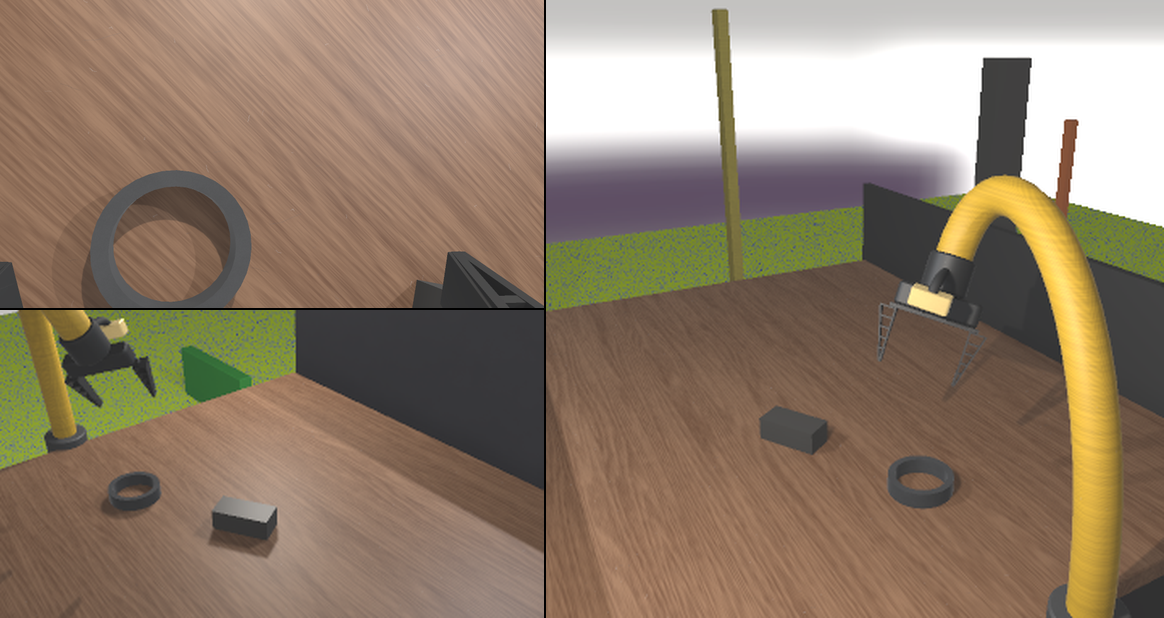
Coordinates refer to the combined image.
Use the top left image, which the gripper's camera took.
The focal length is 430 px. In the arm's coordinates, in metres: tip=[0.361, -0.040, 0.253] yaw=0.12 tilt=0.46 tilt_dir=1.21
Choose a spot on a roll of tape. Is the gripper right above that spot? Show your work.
Roll of tape: at (107, 231)
Going straight down, the gripper lands at: (189, 218)
Offset right in the image ≈ -0.049 m
Offset up in the image ≈ -0.003 m
Image right, in the arm's axes = (cos(yaw), sin(yaw)) = (cos(0.12), sin(0.12)) = (0.993, 0.120)
Image up, in the arm's axes = (-sin(yaw), cos(yaw)) = (-0.120, 0.993)
Move = offset right × image right + offset up × image up = -0.049 × (0.993, 0.120) + (-0.003) × (-0.120, 0.993) = (-0.048, -0.009) m
Target = tip + move = (0.361, -0.040) + (-0.048, -0.009) = (0.313, -0.049) m
Length of the move = √((-0.048)² + (-0.009)²) = 0.049 m
Lined up (within 0.02 m)? 0.049 ≥ 0.02, so no
